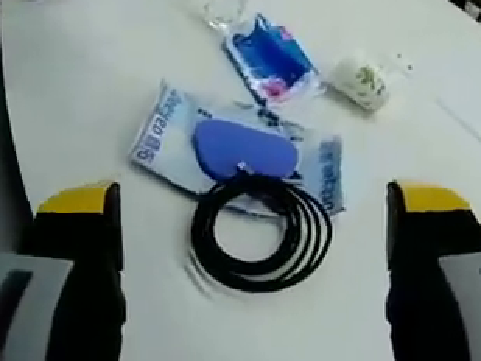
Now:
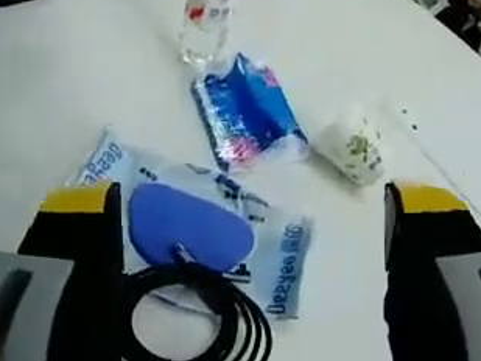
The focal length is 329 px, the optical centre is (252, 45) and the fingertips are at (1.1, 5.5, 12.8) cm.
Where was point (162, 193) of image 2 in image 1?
[219, 126]
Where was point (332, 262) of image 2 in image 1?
[361, 168]
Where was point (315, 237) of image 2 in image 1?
[344, 150]
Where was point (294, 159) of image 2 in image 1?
[316, 93]
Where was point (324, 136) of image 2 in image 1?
[336, 74]
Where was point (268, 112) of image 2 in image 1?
[290, 59]
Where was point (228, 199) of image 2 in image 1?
[271, 127]
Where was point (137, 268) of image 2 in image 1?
[210, 186]
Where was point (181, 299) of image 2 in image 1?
[249, 207]
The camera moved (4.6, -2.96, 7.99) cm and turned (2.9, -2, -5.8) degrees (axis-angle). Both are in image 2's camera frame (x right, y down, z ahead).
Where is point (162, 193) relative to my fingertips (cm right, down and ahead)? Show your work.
Same point in image 1: (219, 126)
Lens distortion: too large to triangulate
Estimated depth ≈ 26.0 cm
Right of the camera ≈ -7.8 cm
Down from the camera ≈ 13.1 cm
Offset = (right, down, depth) - fingertips = (-7.8, 13.1, 26.0) - (1.1, 5.5, 12.8) = (-8.9, 7.6, 13.2) cm
Between the fingers? no
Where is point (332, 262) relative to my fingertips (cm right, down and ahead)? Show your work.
Same point in image 1: (361, 168)
Lens distortion: too large to triangulate
Estimated depth ≈ 25.6 cm
Right of the camera ≈ 7.6 cm
Down from the camera ≈ 20.6 cm
Offset = (right, down, depth) - fingertips = (7.6, 20.6, 25.6) - (1.1, 5.5, 12.8) = (6.5, 15.1, 12.8) cm
Between the fingers? no
